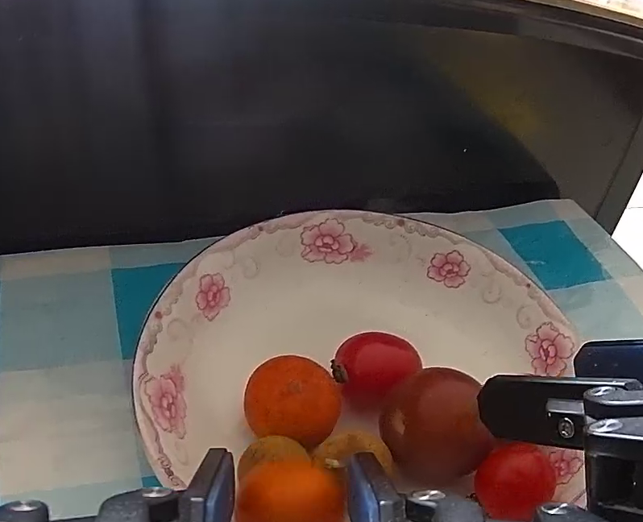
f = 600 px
Any dark tomato in view? (yes/no)
Yes.
